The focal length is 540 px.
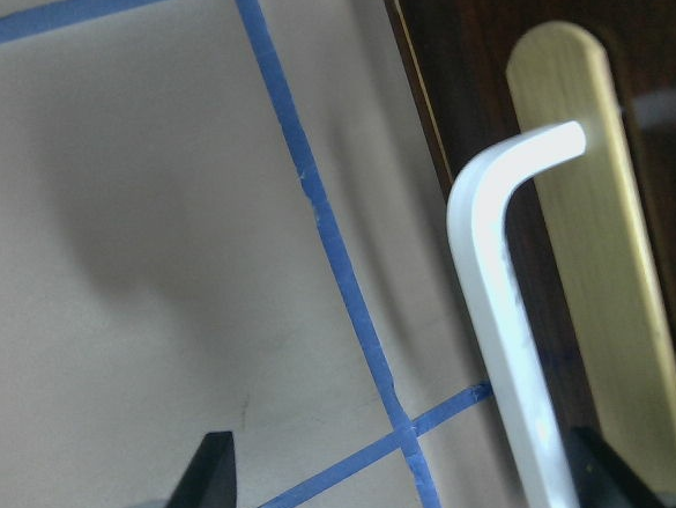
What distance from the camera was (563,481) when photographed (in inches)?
5.75

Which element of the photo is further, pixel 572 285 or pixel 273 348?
pixel 273 348

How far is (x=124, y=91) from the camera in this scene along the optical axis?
0.755 ft

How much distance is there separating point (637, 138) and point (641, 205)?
1.9cm

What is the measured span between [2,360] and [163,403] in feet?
0.222

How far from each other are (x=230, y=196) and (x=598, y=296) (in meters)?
0.159

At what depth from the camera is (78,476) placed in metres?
0.240

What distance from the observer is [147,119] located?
0.234 metres

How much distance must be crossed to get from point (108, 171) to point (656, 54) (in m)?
0.205

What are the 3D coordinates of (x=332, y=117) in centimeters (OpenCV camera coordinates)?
(-0.3, -6.6, 25.8)

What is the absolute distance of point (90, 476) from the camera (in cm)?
24.2

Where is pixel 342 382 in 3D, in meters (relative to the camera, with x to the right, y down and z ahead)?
(0.002, 0.065, 0.273)

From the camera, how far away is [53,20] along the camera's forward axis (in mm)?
220

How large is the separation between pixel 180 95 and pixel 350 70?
0.264 ft

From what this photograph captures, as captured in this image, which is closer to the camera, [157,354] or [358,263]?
[157,354]

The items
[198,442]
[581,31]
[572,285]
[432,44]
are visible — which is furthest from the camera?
[198,442]

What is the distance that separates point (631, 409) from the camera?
175 mm

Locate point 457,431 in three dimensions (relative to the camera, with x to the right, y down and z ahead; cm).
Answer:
(6.6, 9.8, 29.5)

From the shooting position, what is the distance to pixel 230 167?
0.246 m

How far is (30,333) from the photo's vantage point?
0.751ft

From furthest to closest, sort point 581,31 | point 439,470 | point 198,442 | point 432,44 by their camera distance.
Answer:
1. point 439,470
2. point 198,442
3. point 432,44
4. point 581,31

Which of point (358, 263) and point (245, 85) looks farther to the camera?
point (358, 263)

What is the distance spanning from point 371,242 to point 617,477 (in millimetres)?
170
